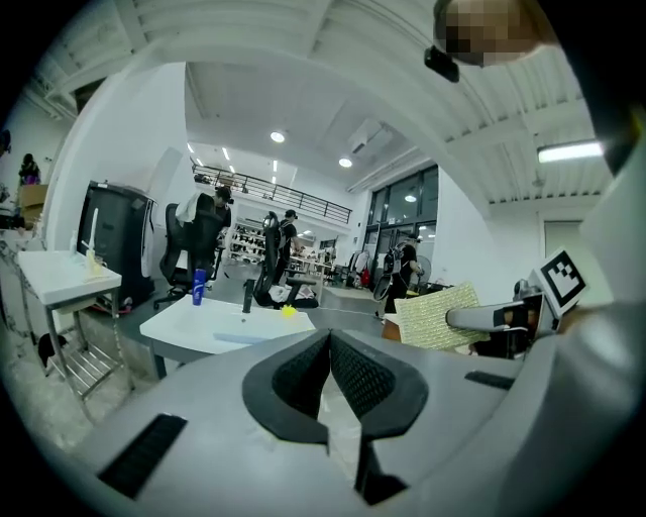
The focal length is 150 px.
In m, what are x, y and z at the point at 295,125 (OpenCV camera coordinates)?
(-1.051, -4.408, 4.157)

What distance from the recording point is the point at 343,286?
203.08 inches

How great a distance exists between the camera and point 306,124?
13.461ft

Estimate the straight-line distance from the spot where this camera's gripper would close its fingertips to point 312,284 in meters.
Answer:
1.151

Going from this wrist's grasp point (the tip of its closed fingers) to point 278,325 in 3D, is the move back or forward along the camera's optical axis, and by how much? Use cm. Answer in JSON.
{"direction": "forward", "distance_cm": 58.9}

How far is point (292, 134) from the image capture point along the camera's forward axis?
4542mm

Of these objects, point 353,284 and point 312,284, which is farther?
point 353,284

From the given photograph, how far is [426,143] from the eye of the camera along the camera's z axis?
4.244 feet

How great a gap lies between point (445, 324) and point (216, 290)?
2.699 m

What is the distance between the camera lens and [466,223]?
2.580 metres

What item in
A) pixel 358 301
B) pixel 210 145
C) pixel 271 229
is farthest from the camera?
pixel 210 145

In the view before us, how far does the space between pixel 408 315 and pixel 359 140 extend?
5618mm

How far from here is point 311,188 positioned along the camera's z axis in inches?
248.29

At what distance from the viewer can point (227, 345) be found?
45.1cm

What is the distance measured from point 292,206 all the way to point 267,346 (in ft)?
21.239

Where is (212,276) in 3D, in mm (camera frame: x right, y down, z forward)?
(-1103, 193, 1271)

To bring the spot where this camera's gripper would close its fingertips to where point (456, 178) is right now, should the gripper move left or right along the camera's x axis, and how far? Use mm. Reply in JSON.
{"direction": "right", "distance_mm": 1821}

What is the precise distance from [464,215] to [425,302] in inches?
154.47

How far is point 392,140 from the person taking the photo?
160.81 inches

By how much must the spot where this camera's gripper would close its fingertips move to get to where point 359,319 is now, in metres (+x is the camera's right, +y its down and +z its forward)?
(0.564, 1.033, 2.357)

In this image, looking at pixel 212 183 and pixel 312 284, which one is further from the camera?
pixel 212 183

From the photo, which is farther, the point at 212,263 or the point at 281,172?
the point at 281,172

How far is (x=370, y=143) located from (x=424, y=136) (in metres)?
4.126

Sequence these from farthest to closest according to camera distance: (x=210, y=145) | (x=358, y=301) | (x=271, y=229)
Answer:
(x=210, y=145)
(x=358, y=301)
(x=271, y=229)

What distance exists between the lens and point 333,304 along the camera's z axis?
3041 mm

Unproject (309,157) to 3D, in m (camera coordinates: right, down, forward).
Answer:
(-0.700, -4.082, 5.593)

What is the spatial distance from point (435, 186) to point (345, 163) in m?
3.496
